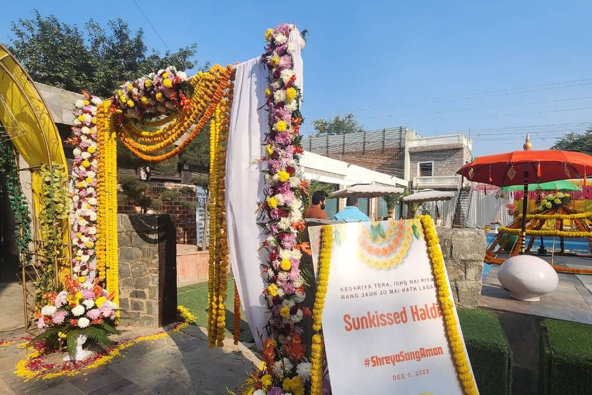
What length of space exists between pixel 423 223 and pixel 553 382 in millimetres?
1400

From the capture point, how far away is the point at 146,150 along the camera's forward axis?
13.8 ft

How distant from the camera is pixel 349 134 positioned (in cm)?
2698

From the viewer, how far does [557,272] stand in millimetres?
5766

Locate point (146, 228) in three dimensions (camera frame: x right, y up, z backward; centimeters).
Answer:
(-229, -48, -493)

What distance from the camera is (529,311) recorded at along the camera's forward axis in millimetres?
3477

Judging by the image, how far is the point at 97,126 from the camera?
15.7ft

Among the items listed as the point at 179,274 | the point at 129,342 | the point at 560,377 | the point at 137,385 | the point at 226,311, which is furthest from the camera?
the point at 179,274

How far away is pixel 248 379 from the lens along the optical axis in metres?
3.13

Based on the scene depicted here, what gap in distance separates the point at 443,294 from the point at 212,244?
2.20 m

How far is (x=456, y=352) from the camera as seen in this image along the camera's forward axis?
2.01 metres

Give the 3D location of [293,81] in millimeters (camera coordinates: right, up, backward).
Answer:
(-18, 958, -2648)

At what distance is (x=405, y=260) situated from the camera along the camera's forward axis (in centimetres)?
219

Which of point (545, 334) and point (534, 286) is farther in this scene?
point (534, 286)

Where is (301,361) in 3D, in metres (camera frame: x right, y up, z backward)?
(0.04, -1.28, -2.50)

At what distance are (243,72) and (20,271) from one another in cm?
764

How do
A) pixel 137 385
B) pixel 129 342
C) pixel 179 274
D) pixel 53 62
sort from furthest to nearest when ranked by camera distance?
pixel 53 62 > pixel 179 274 > pixel 129 342 > pixel 137 385

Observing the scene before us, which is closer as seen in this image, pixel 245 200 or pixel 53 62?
pixel 245 200

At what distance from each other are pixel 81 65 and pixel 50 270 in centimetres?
1645

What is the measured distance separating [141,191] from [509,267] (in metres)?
7.68

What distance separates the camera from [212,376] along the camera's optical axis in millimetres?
3504

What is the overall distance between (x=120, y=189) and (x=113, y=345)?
191 inches

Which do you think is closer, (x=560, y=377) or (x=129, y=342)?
(x=560, y=377)
